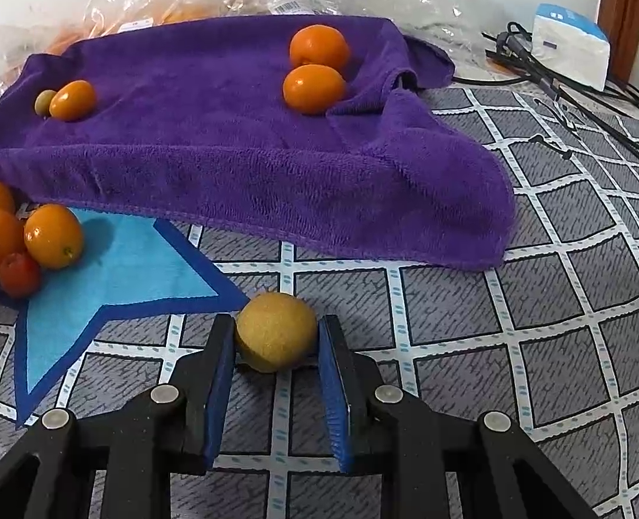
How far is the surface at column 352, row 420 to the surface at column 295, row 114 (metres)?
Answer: About 0.180 m apart.
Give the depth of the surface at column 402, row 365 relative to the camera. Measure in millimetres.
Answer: 121 mm or so.
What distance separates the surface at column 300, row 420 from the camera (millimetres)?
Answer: 109 mm, roughly.
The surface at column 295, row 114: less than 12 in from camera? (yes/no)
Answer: yes
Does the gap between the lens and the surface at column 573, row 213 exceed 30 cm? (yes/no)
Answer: no
